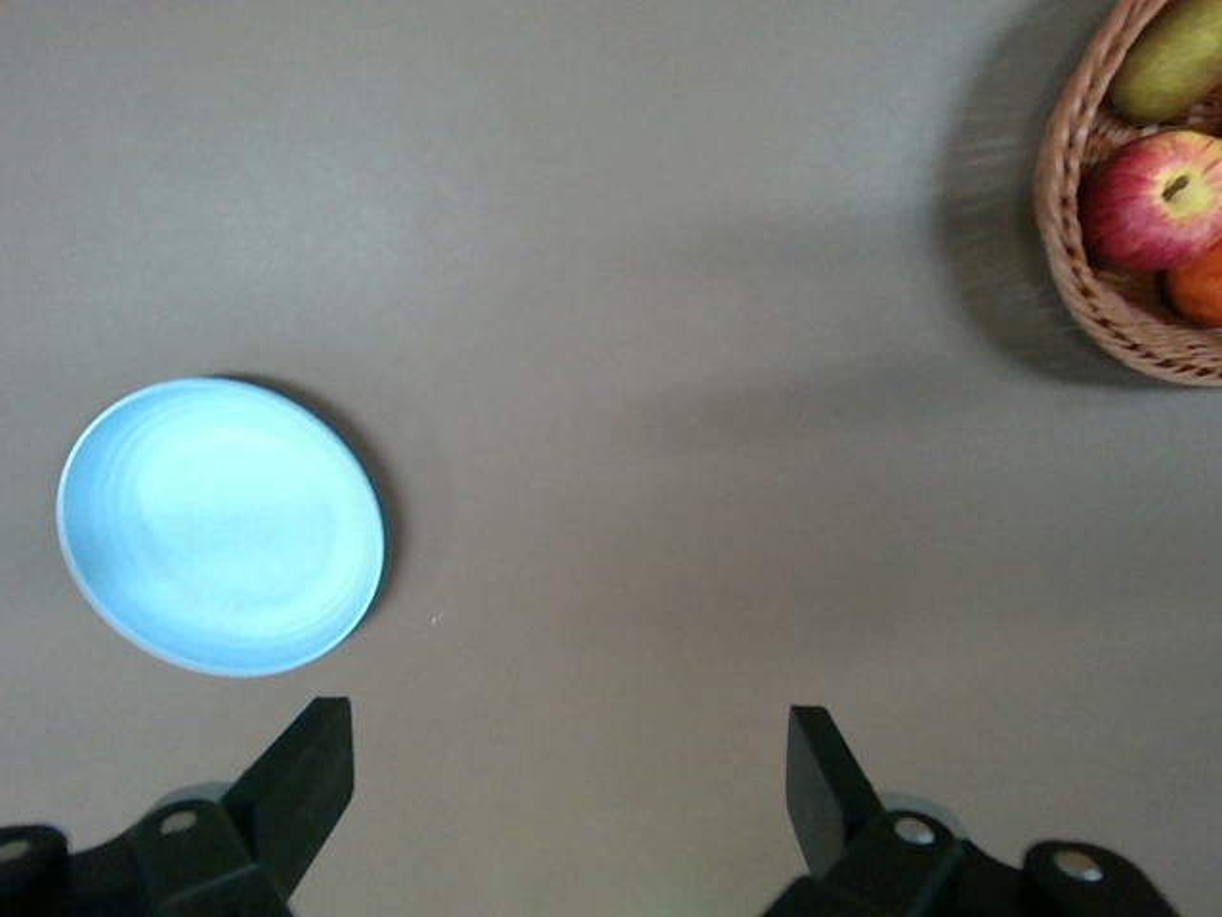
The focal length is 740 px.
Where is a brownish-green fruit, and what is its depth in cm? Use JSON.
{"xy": [1169, 71], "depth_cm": 37.3}
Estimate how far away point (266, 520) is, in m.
0.480
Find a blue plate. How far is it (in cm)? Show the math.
Location: (218, 516)
Edge pixels: (58, 527), (382, 527)
Span in pixels = 382 - 58 = 324 px
Real span ≈ 19.9 cm
Distance from the camera = focal length * real span / span in pixels = 740 * 19.9 / 324 = 45.5 cm
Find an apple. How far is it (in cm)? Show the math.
Location: (1152, 201)
Edge pixels: (1150, 136), (1150, 270)
Span in pixels = 270 - 136 = 134 px
Real span ≈ 6.8 cm
Distance from the camera = focal length * real span / span in pixels = 740 * 6.8 / 134 = 37.6 cm
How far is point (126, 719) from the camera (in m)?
0.524
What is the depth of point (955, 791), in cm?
57.5
